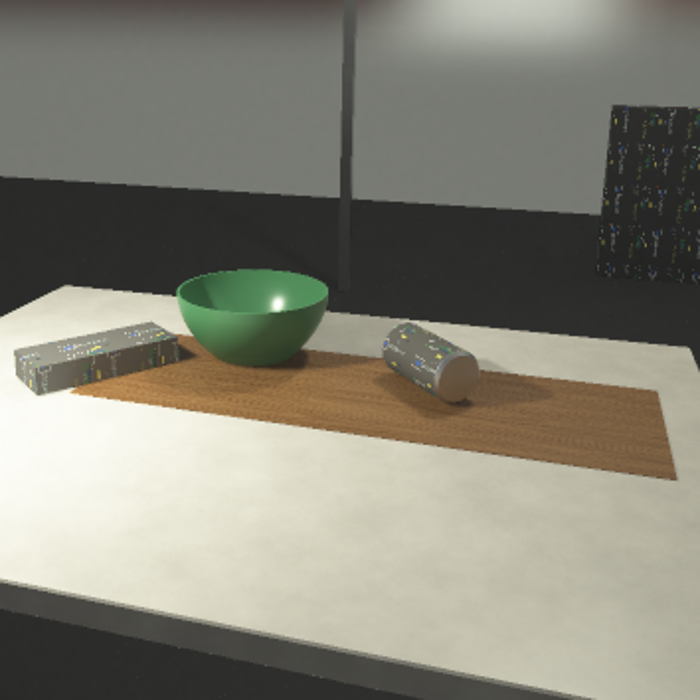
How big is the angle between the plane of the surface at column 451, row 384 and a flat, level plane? Roughly 90°.
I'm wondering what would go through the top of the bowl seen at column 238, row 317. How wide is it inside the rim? Roughly 19.8 cm.
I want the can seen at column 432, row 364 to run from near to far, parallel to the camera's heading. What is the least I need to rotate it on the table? Roughly 30°.
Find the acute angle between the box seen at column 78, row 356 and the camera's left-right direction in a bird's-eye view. Roughly 39°.
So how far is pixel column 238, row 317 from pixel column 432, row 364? Roughly 24.5 cm.
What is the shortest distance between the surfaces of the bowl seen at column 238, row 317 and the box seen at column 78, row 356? Roughly 1.8 cm.
